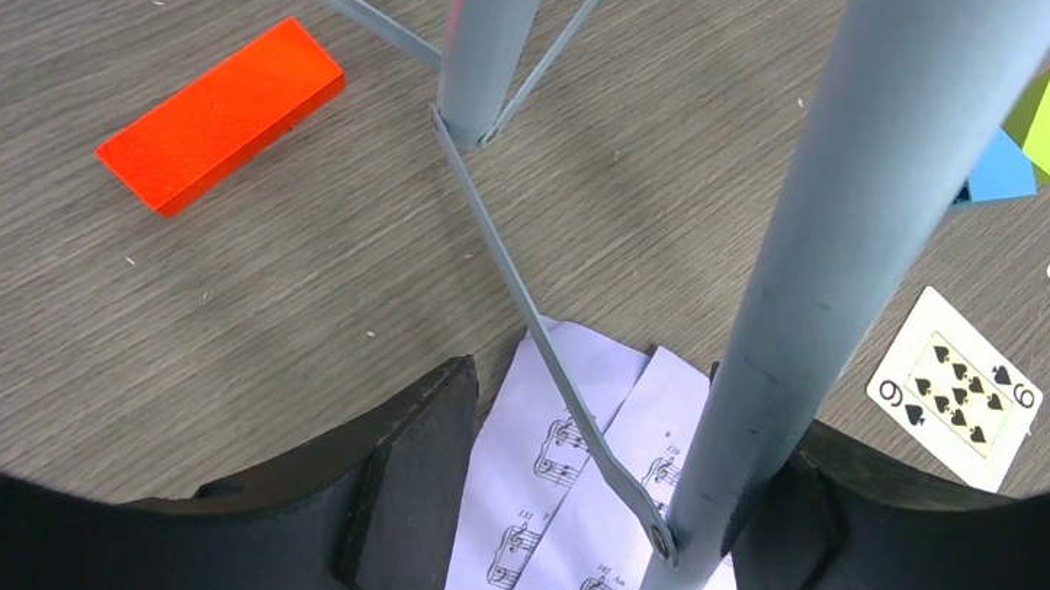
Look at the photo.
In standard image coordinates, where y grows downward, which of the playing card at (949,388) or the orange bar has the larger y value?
The playing card.
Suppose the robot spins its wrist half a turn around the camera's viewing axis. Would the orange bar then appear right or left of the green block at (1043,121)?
Right.
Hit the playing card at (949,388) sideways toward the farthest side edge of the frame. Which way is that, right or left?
Left.
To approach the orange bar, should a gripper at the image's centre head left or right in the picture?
Left.
